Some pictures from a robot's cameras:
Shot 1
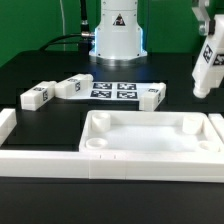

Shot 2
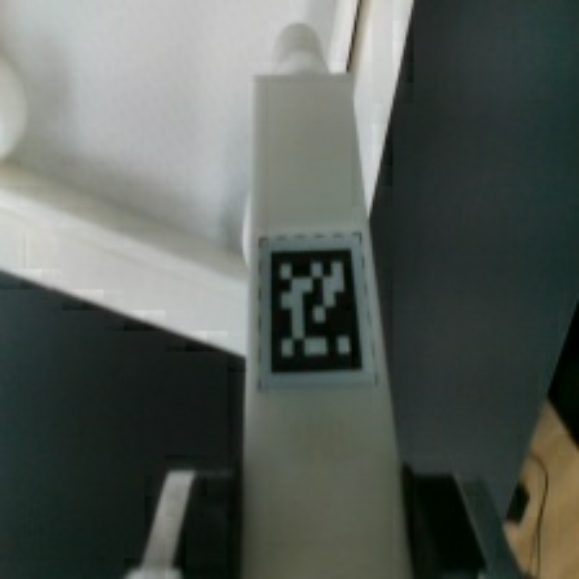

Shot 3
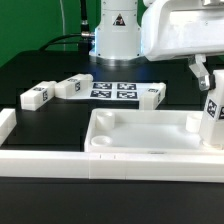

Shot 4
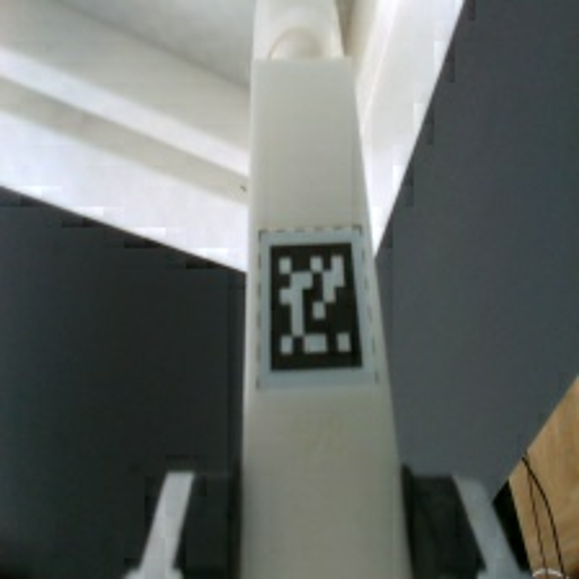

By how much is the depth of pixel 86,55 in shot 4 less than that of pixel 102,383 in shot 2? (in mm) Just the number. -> 136
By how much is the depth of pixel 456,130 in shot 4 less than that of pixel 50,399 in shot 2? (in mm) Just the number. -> 98
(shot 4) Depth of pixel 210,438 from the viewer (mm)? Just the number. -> 271
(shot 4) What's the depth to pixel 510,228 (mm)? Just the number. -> 209
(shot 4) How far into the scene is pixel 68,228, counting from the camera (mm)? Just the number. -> 198
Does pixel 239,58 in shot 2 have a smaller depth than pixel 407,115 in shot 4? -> No.
